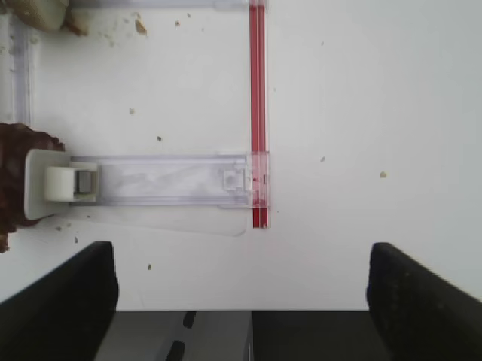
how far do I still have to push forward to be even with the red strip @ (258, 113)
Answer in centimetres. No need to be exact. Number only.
15
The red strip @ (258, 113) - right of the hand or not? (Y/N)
Y.
